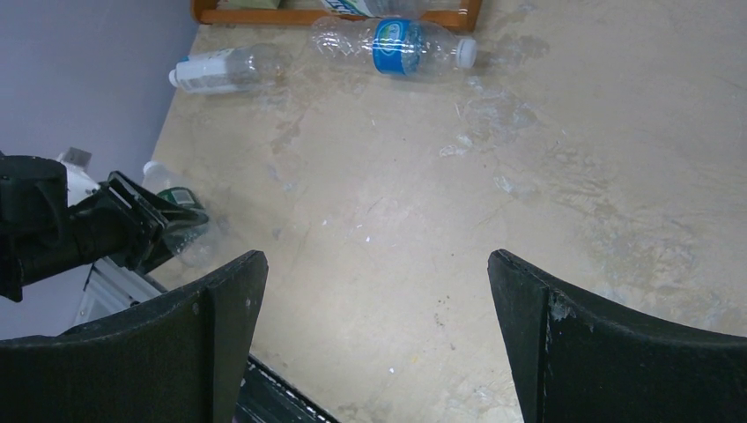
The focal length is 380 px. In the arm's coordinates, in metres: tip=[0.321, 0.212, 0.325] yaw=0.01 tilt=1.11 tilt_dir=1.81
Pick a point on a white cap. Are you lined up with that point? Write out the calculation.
White cap: pixel (468, 44)
Going straight down, the gripper lands at: (498, 271)
Gap right in the image ≈ -0.011 m
Gap up in the image ≈ 0.252 m
Image right, in the arm's axes = (cos(yaw), sin(yaw)) = (cos(0.01), sin(0.01)) = (1.000, 0.010)
Image up, in the arm's axes = (-sin(yaw), cos(yaw)) = (-0.010, 1.000)
Move = gap right · image right + gap up · image up = -0.011 · (1.000, 0.010) + 0.252 · (-0.010, 1.000) = (-0.014, 0.252) m
Goal = tip + move = (0.321, 0.212) + (-0.014, 0.252) = (0.307, 0.464) m
Length of the move = √((-0.014)² + 0.252²) = 0.252 m
Lined up (within 0.02 m)? 0.252 ≥ 0.02, so no
